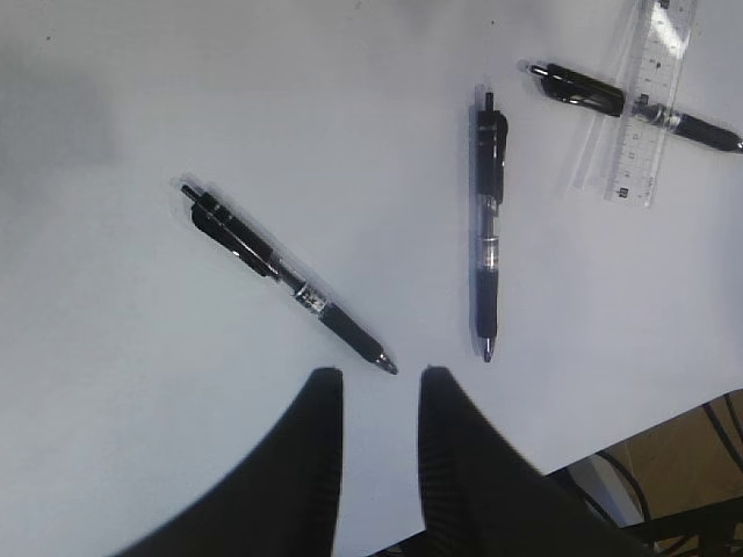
- How far past the fingertips, in the pointing direction, is the pen at 213,217? Use inches. Tell me briefly.
- To be level with the pen at 213,217, the gripper must still advance 6.3 inches.
- State whether the pen at 213,217 appears left or right of the gripper. Tell me briefly.
- Compared with the jaws, the pen at 213,217 is off to the left.
